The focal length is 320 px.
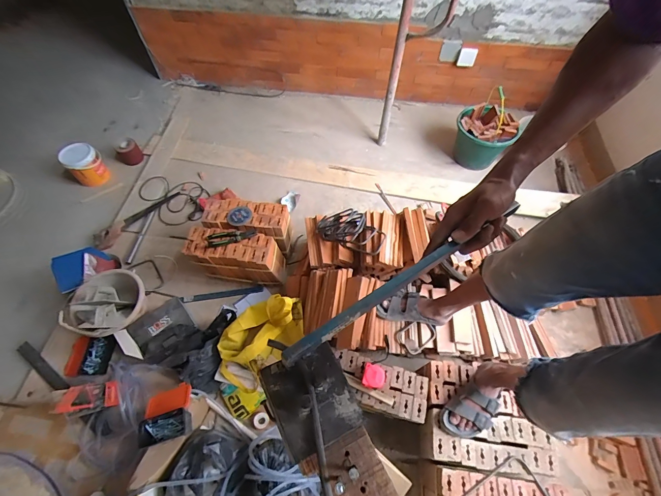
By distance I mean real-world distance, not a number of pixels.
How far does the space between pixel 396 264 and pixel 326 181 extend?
2.491 ft

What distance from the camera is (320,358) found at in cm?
34.9

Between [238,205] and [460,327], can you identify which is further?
[238,205]

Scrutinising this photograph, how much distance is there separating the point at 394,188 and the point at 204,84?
140.1cm

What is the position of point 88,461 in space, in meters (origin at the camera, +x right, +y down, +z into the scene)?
(-0.802, 0.709, 1.074)

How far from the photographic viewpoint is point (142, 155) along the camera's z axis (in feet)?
5.79

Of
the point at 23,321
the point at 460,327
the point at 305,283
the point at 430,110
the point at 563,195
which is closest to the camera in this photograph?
the point at 460,327

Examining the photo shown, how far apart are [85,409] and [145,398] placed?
187 mm

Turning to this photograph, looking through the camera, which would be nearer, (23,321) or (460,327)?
(460,327)

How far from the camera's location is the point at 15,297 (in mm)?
1439

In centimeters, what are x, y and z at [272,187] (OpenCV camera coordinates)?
(-30.2, -31.6, 168.3)

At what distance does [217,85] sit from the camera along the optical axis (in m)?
2.04

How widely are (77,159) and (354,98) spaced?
1538 millimetres

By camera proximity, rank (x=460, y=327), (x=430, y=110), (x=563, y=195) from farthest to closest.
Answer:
(x=430, y=110) → (x=563, y=195) → (x=460, y=327)

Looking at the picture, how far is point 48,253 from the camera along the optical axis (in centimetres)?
155.7

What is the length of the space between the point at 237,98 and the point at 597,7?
75.78 inches

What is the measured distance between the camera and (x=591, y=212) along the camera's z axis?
0.52 m

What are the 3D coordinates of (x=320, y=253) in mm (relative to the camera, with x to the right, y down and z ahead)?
(-39, 22, 1204)

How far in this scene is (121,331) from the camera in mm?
1179

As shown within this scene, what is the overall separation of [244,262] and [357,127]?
1.13m

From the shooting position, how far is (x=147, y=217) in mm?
1563

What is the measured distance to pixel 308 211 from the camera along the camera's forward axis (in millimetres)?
1602
